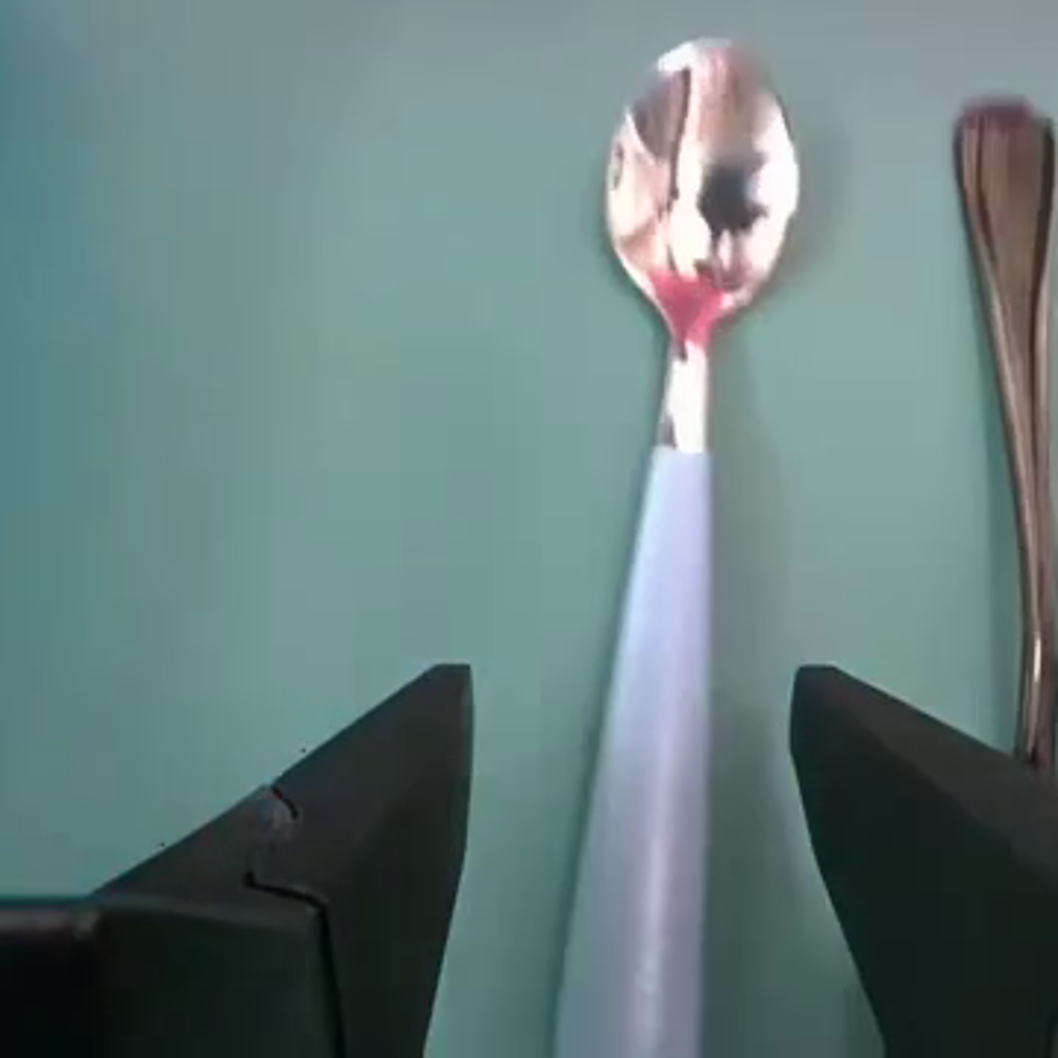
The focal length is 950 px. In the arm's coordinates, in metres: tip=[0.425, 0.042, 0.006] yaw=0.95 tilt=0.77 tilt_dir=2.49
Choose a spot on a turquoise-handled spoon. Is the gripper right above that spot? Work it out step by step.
Turquoise-handled spoon: pixel (650, 677)
Where the gripper would land: (631, 716)
Error right in the image ≈ 0.003 m
Error up in the image ≈ 0.005 m
Image right, in the arm's axes = (cos(yaw), sin(yaw)) = (cos(0.95), sin(0.95)) = (0.582, 0.813)
Image up, in the arm's axes = (-sin(yaw), cos(yaw)) = (-0.813, 0.582)
Move = error right × image right + error up × image up = 0.003 × (0.582, 0.813) + 0.005 × (-0.813, 0.582) = (-0.002, 0.005) m
New position = tip + move = (0.425, 0.042) + (-0.002, 0.005) = (0.423, 0.047) m
Distance to move = √((-0.002)² + 0.005²) = 0.005 m
Lined up (within 0.02 m)? 0.005 < 0.02, so yes
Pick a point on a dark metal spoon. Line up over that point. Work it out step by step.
Dark metal spoon: pixel (1024, 442)
Where the gripper would land: (631, 716)
Error right in the image ≈ 0.058 m
Error up in the image ≈ 0.040 m
Image right, in the arm's axes = (cos(yaw), sin(yaw)) = (cos(0.95), sin(0.95)) = (0.582, 0.813)
Image up, in the arm's axes = (-sin(yaw), cos(yaw)) = (-0.813, 0.582)
Move = error right × image right + error up × image up = 0.058 × (0.582, 0.813) + 0.040 × (-0.813, 0.582) = (0.001, 0.070) m
New position = tip + move = (0.425, 0.042) + (0.001, 0.070) = (0.426, 0.112) m
Distance to move = √(0.001² + 0.070²) = 0.070 m
Lined up already (within 0.02 m)? 0.070 ≥ 0.02, so no
